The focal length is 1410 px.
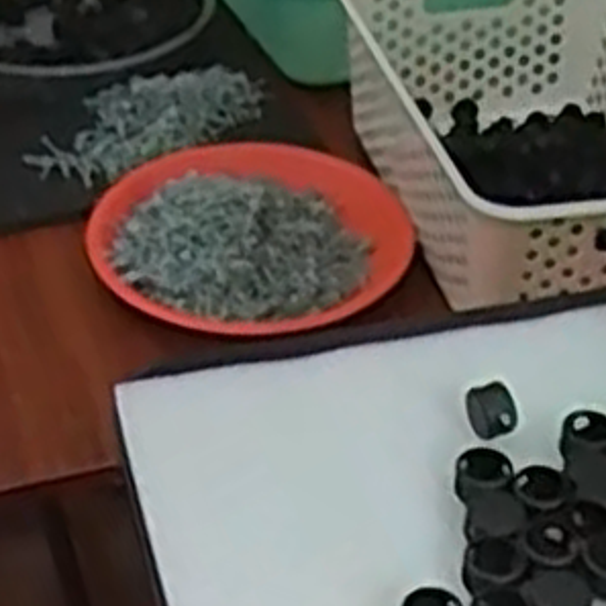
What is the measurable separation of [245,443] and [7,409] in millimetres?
368

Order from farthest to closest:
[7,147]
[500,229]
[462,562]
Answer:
[7,147], [500,229], [462,562]

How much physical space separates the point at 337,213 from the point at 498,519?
530mm

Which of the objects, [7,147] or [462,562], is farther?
[7,147]

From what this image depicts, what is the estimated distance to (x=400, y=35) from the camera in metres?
0.997

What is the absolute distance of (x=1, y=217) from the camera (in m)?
0.909

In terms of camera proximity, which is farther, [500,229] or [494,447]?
[500,229]

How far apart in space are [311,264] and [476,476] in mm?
437

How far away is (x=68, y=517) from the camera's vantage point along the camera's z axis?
1.275 m

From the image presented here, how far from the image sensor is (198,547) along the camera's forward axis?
408 millimetres

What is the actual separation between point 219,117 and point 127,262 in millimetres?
202

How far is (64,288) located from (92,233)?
0.166 feet

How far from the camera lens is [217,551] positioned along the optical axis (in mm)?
406

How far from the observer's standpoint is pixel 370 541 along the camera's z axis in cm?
40.4

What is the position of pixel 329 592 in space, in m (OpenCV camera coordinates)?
(0.007, 0.079, 0.392)

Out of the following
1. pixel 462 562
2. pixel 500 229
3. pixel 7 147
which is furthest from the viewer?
pixel 7 147

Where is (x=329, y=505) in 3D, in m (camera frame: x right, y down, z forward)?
(0.008, 0.059, 0.416)

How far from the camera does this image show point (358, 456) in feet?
1.411

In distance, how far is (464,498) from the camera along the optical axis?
1.366 feet

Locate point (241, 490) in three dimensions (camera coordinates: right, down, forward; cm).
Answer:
(-1.8, 5.6, 42.5)

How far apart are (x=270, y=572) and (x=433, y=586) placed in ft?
0.150

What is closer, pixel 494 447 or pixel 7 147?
pixel 494 447

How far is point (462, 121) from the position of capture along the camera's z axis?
40.03 inches
